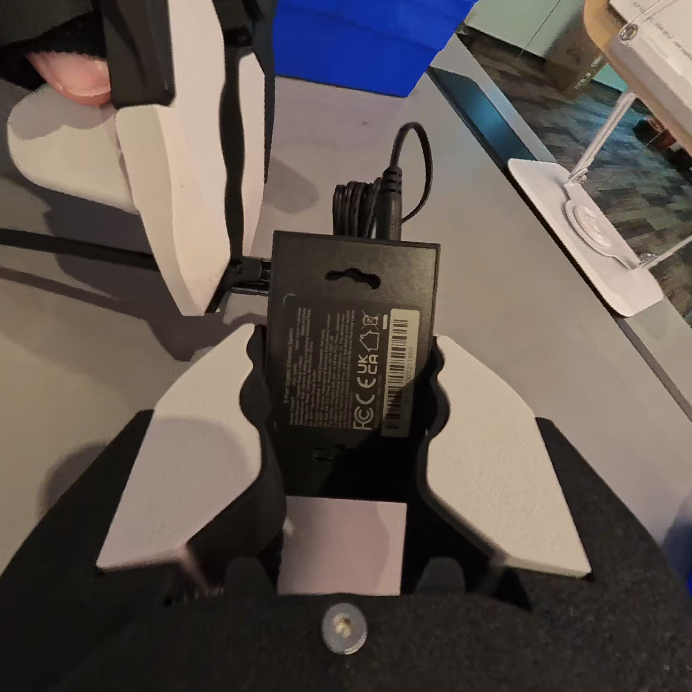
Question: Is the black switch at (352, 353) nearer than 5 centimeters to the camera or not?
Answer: No

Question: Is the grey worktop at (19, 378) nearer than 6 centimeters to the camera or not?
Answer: No

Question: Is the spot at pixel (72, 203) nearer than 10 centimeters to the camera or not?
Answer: No

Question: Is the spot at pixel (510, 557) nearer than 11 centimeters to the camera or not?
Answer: Yes

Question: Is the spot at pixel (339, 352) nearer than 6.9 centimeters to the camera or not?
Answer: No

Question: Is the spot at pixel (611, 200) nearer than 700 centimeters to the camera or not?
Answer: Yes

